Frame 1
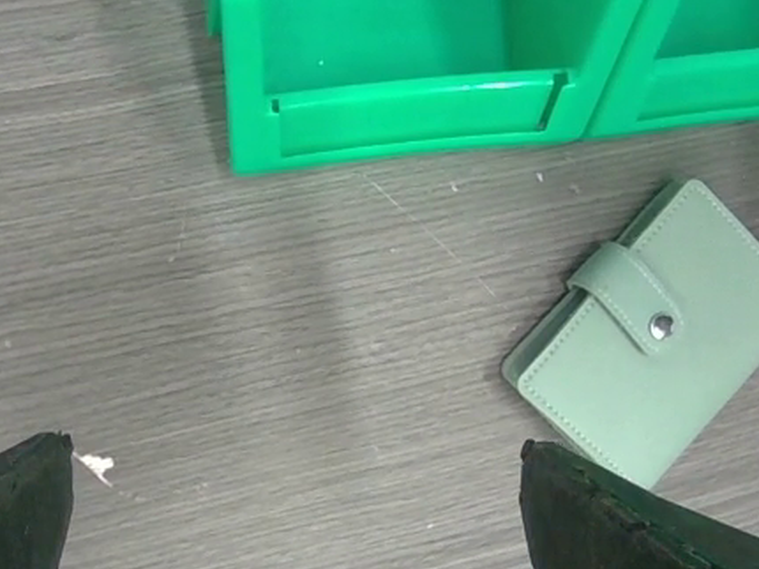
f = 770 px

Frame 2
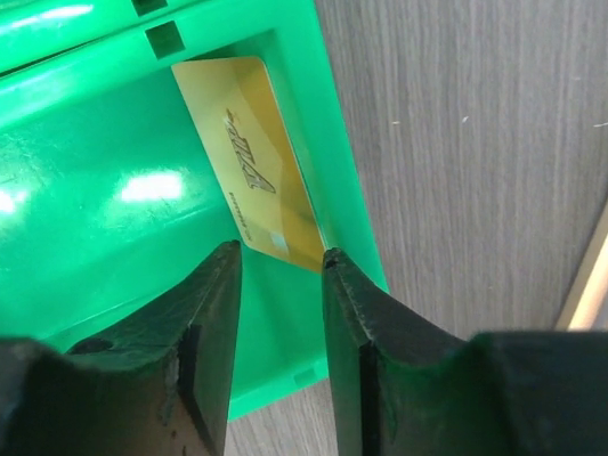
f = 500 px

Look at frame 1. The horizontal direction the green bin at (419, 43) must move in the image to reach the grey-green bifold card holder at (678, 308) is right.
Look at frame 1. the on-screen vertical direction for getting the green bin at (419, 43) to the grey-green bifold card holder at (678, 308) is down
